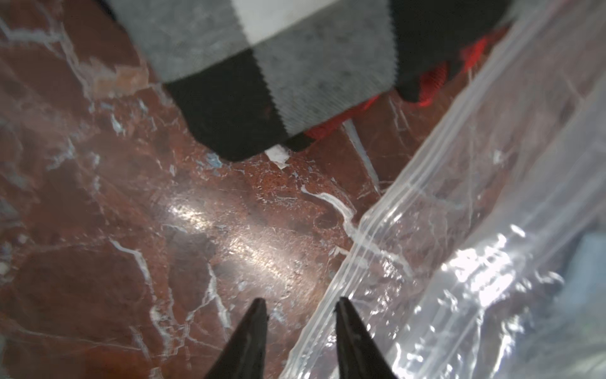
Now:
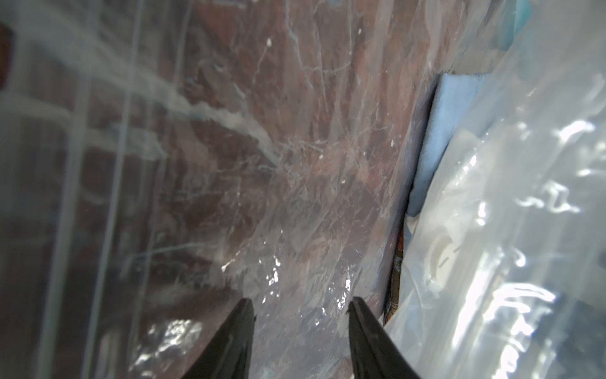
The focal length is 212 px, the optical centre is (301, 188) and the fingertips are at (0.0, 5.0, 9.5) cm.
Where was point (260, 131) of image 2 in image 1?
[405, 262]
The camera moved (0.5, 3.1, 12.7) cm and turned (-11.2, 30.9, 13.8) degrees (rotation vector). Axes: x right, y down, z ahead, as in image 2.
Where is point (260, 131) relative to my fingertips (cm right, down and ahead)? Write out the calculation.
Match in image 1: (405, 262)
Lens distortion: small, but non-square pixels can throw off triangulation
Depth by eye ≈ 8.5 cm
Right of the camera ≈ -1.7 cm
Down from the camera ≈ -2.1 cm
Offset = (right, down, depth) - fingertips = (-1.7, -2.1, 8.5) - (0.0, 5.0, 9.5) = (-1.7, -7.1, -1.0) cm
Between the fingers? no
